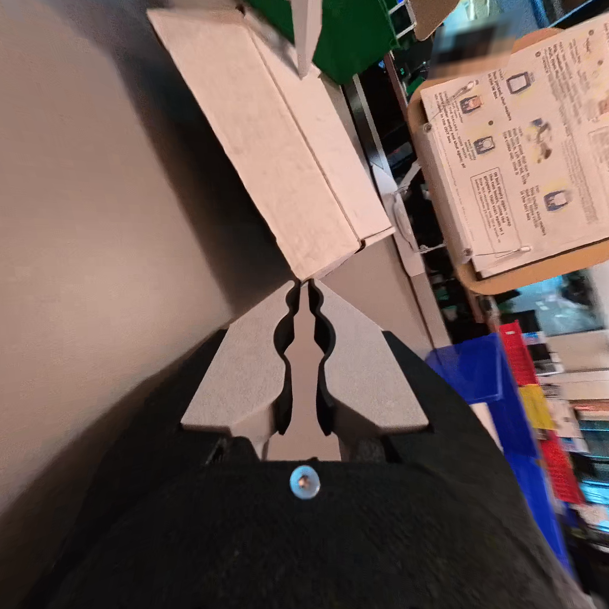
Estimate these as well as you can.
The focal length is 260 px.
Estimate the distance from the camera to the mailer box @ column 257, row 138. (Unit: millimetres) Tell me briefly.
138 mm or so.
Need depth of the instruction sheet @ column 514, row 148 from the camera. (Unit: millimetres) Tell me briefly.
Approximately 370 mm.
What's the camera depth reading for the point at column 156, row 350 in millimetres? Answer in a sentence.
I'd estimate 116 mm.
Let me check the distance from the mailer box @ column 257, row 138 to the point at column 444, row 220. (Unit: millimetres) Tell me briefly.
approx 351 mm
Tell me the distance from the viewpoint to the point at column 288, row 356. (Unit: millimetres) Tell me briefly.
179 mm.
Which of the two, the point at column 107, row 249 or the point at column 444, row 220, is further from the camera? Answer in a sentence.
The point at column 444, row 220, it's more distant.
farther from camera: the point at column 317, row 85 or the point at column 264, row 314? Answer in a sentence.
The farther one is the point at column 317, row 85.
